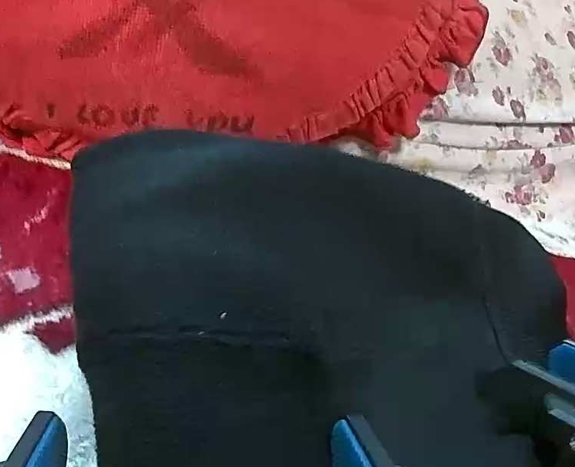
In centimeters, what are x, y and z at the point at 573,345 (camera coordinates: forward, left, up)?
(16.3, -11.9, -3.9)

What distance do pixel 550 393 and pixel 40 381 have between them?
0.557 feet

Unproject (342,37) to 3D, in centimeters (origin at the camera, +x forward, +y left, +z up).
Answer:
(27.8, -3.9, 12.3)

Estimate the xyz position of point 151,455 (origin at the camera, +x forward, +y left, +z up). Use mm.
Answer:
(93, 29, -49)

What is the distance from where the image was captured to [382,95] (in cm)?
31.3

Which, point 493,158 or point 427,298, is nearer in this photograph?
point 427,298

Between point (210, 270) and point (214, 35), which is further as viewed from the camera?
point (214, 35)

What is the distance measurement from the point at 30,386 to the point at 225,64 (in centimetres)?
20.7

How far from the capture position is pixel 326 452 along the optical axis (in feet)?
0.364

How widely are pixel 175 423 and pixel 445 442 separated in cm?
8.6

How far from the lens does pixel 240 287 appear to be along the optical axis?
4.67 inches

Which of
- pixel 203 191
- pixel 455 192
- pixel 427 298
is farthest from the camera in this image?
pixel 455 192

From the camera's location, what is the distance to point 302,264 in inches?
5.38

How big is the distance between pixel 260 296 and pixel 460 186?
0.377 metres

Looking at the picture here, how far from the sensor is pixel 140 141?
0.153 meters

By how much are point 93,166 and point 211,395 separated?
0.088 metres

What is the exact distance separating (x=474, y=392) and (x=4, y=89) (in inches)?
11.86

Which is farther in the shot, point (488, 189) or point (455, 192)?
point (488, 189)

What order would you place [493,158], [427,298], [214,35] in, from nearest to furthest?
[427,298], [214,35], [493,158]

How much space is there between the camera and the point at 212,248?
0.400 feet

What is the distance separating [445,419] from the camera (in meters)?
0.137

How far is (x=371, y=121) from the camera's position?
14.07 inches

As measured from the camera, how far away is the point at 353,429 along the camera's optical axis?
10.3 cm
